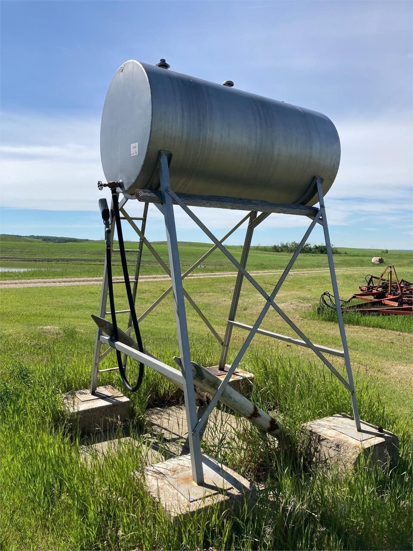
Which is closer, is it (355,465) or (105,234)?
(355,465)

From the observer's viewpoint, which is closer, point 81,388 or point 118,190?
point 118,190

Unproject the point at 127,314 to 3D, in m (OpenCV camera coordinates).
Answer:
(-2.85, 1.42, 16.41)

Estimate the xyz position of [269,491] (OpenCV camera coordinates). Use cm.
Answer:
(54, 188, 395)

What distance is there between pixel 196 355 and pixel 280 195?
11.8 feet

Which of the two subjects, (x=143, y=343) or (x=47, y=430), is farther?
(x=143, y=343)

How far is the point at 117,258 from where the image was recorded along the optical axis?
56562 mm

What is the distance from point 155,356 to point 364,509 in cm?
460

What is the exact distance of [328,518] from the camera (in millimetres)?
3803

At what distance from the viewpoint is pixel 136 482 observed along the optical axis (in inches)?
153

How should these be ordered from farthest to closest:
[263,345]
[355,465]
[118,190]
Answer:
[263,345] > [118,190] > [355,465]

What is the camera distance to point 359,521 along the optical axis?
12.5ft

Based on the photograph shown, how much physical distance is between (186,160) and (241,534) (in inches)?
143

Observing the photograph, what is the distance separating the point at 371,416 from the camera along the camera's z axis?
5.89 meters

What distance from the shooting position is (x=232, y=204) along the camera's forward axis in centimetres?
543

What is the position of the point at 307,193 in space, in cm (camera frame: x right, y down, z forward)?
(138, -111, 620)

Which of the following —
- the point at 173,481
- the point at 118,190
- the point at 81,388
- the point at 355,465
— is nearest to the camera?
the point at 173,481

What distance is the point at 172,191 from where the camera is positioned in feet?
15.6

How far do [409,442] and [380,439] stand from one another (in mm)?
759

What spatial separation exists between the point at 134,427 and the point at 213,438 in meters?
1.55

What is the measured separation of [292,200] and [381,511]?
385 cm

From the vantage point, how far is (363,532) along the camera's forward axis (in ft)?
12.2

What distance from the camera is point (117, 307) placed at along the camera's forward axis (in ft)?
55.8
